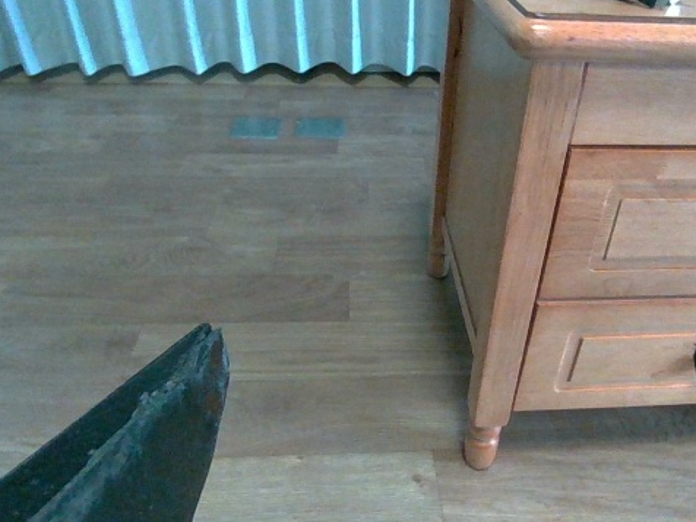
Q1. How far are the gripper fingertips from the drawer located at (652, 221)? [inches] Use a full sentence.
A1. The gap between the jaw tips and the drawer located at (652, 221) is about 16.7 inches.

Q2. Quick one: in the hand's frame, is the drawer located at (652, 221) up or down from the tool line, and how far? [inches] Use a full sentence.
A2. In gripper coordinates, the vertical correction needed to align with the drawer located at (652, 221) is 6.5 inches down.

